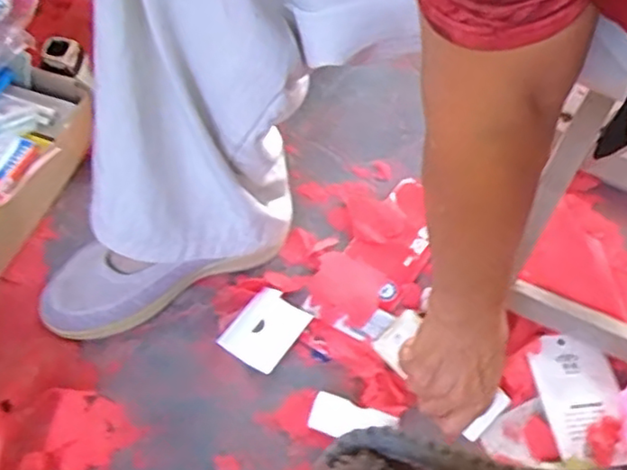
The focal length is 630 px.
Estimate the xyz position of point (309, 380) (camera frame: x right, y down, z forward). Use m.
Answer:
(-0.004, 0.130, 0.564)

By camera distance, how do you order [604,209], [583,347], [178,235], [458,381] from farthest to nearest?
[604,209] → [583,347] → [178,235] → [458,381]

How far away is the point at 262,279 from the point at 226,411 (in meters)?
0.13

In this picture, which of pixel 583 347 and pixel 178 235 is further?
pixel 583 347

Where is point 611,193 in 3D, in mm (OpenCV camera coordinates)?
(325, -46, 691)

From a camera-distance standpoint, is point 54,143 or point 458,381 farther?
point 54,143

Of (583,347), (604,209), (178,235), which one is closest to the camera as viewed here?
(178,235)

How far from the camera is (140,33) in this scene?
1.322 feet

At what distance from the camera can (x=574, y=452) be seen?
53.3cm

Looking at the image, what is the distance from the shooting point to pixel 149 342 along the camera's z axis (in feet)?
1.88

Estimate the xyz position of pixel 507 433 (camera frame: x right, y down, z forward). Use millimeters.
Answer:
(168, 172, 547)

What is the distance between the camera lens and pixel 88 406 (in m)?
0.53

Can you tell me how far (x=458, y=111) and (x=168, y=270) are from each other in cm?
34.5

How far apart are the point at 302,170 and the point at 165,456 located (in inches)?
12.88

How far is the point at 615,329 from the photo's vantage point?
1.939 feet

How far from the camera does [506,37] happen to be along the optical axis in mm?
244

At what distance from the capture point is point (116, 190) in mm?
476

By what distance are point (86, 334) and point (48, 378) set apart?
1.84 inches

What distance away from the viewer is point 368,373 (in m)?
0.57

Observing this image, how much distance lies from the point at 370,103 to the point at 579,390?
0.40 meters

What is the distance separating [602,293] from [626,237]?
9.2cm

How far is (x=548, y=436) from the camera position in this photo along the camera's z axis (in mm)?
544
